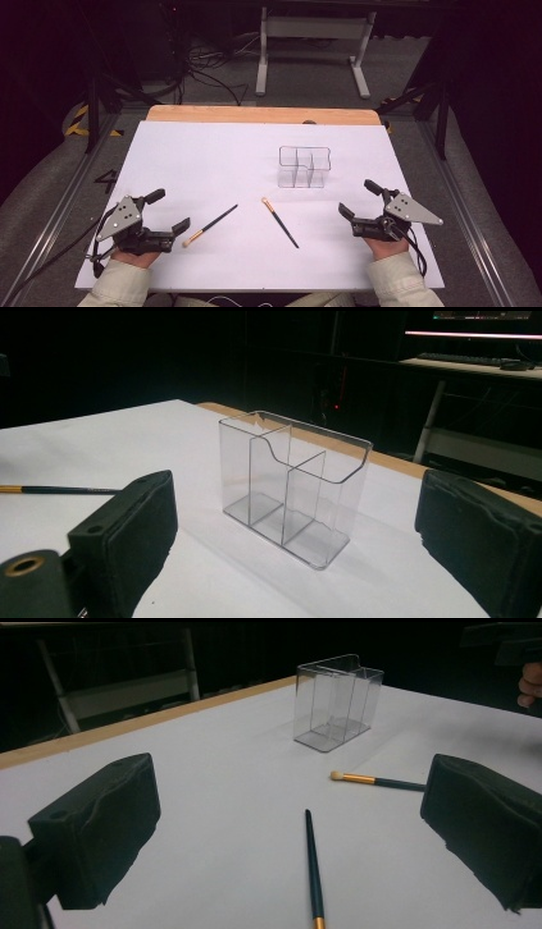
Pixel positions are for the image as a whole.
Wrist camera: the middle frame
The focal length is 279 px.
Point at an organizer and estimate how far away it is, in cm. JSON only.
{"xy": [295, 486], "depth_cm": 21.8}
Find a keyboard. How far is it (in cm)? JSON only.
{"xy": [472, 360], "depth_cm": 117.8}
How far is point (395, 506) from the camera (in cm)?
33.0
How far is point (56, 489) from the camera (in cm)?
31.7
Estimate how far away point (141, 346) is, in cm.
112.3
